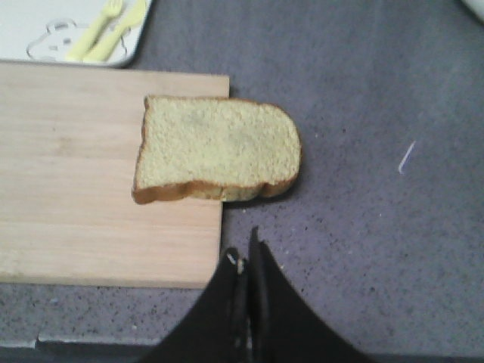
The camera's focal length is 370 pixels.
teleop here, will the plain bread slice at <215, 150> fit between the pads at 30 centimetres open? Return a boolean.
True

